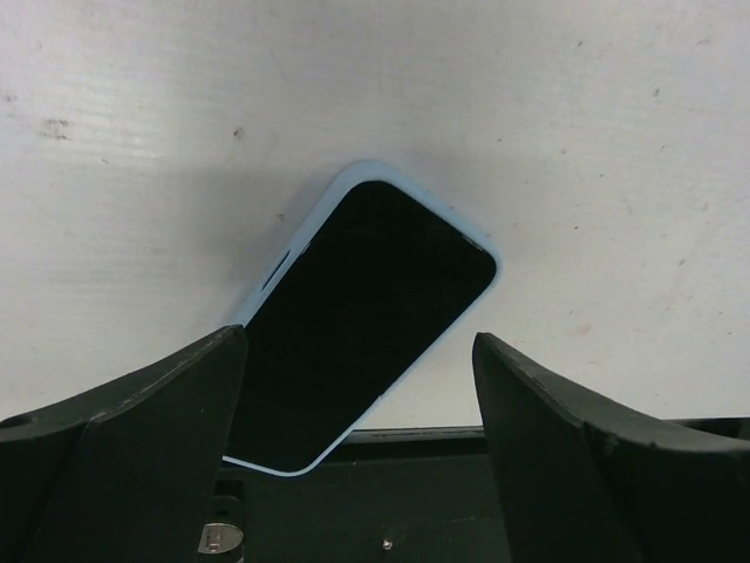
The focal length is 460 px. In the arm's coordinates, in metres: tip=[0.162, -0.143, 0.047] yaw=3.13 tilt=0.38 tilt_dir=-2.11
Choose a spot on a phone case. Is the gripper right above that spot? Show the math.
Phone case: pixel (366, 170)
Spot straight below the gripper: (345, 291)
Offset right in the picture: about 0.008 m
Offset up in the picture: about 0.044 m
Picture right, in the arm's axes = (cos(yaw), sin(yaw)) = (cos(3.13), sin(3.13)) = (-1.000, 0.012)
Picture up, in the arm's axes = (-sin(yaw), cos(yaw)) = (-0.012, -1.000)
Move = offset right * picture right + offset up * picture up = 0.008 * (-1.000, 0.012) + 0.044 * (-0.012, -1.000) = (-0.009, -0.044) m
Goal = tip + move = (0.162, -0.143) + (-0.009, -0.044) = (0.153, -0.187) m
Length of the move = sqrt((-0.009)^2 + (-0.044)^2) = 0.045 m
Lined up (within 0.02 m)? 0.045 >= 0.02, so no
